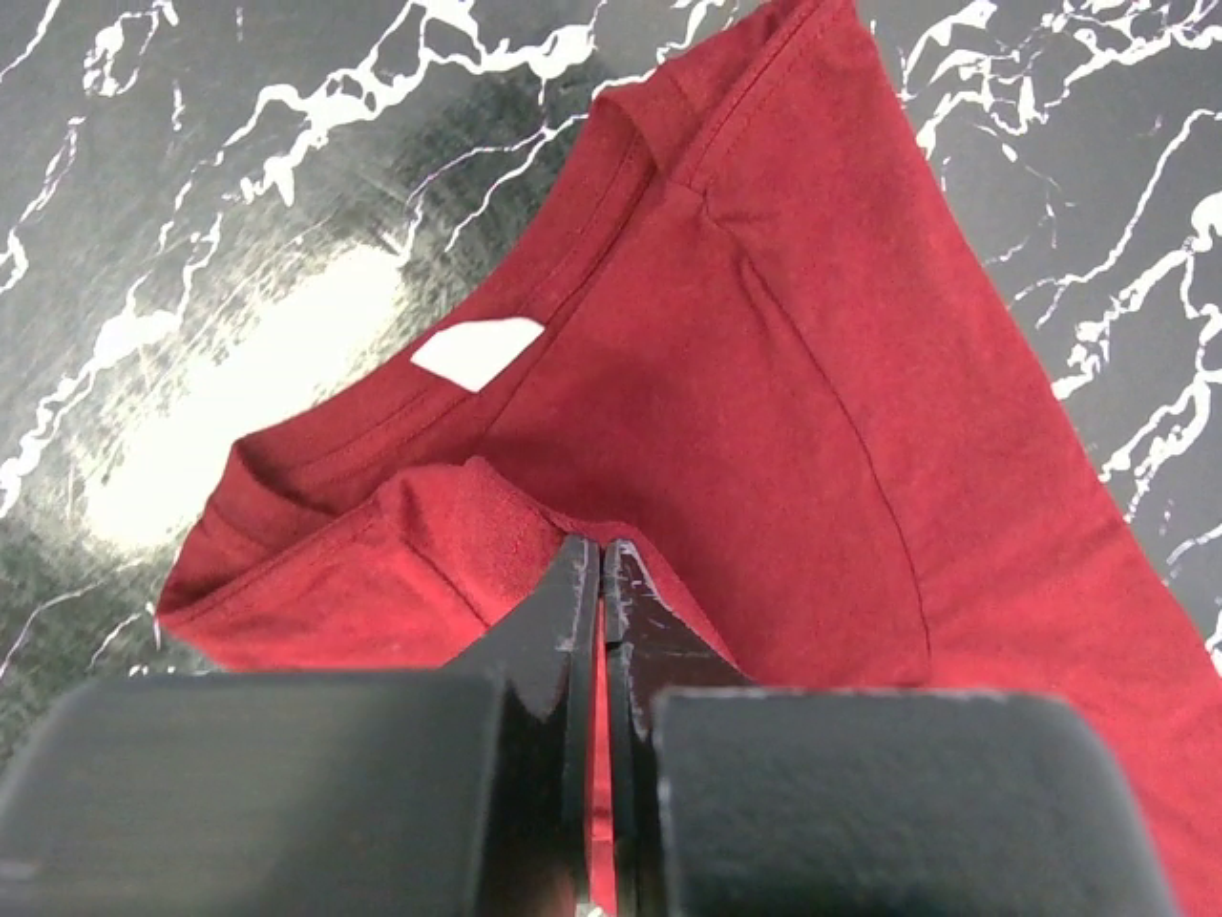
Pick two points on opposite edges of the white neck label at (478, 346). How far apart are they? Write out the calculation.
Physical size ≈ 2.0 cm
Edge pixels: (458, 324), (501, 370)
Size in the image = sqrt((501 - 458)^2 + (370 - 324)^2) = 63 px
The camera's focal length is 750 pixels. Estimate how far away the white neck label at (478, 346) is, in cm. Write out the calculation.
Depth = focal length * physical size / size in the image = 750 * 2.0 / 63 = 23.8 cm
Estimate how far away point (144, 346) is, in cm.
23.5
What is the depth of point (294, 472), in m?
0.25
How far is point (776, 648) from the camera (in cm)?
27.7
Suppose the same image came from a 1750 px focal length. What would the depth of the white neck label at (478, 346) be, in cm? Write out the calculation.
Depth = focal length * physical size / size in the image = 1750 * 2.0 / 63 = 55.6 cm
